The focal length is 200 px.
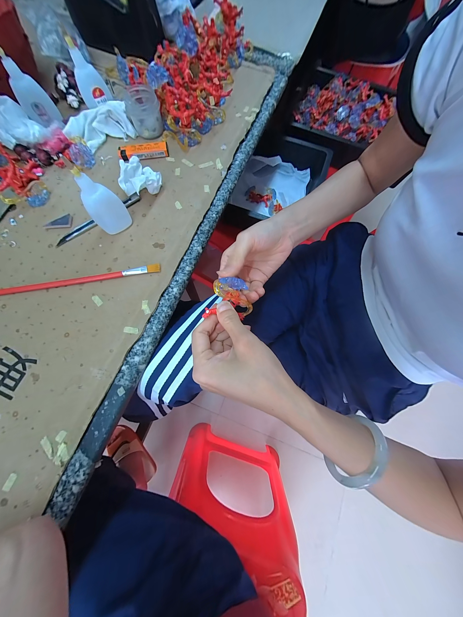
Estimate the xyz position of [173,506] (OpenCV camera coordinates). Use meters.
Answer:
(-0.117, 0.399, 0.394)

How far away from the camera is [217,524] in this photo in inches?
17.45

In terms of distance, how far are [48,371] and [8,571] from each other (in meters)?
0.163

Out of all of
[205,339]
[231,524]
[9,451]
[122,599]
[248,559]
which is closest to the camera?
[205,339]

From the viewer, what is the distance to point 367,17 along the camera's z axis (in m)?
0.829

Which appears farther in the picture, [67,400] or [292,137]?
[292,137]

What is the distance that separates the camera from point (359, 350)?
0.308 m

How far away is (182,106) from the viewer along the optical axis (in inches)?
12.04

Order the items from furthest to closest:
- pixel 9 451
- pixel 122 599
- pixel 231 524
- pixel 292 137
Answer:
pixel 292 137, pixel 231 524, pixel 122 599, pixel 9 451

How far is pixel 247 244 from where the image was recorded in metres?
0.225

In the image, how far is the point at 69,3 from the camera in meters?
0.414

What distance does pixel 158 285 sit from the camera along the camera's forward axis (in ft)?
0.902

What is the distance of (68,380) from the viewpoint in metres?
0.238

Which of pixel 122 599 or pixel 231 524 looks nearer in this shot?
pixel 122 599

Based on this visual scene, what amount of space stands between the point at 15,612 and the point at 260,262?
34.7 centimetres

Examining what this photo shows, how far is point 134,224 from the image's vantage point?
298 mm

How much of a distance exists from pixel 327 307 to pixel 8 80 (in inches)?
24.25

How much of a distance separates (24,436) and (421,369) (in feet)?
1.704

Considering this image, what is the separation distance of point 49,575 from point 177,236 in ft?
1.150

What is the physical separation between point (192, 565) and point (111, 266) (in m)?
0.487

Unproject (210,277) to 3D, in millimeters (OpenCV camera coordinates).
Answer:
(-91, -135, 857)

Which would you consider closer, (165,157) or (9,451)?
(9,451)

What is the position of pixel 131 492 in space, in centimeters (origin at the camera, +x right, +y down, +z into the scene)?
(-19.9, 36.6, 38.9)
